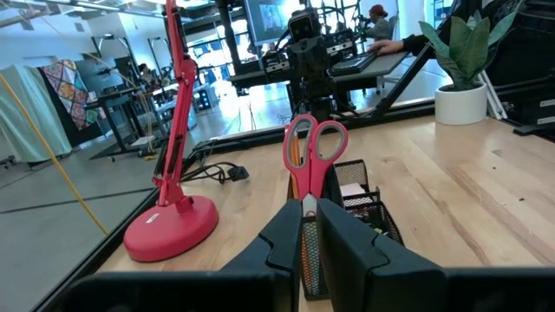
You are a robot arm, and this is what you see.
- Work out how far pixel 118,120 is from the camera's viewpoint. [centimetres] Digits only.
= 454.4
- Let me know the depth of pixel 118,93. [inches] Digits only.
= 158.5
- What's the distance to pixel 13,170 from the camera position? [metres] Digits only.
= 4.943
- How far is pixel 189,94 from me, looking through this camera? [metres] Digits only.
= 0.488
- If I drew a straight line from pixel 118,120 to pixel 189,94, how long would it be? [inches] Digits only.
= 188.0
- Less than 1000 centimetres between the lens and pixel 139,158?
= yes
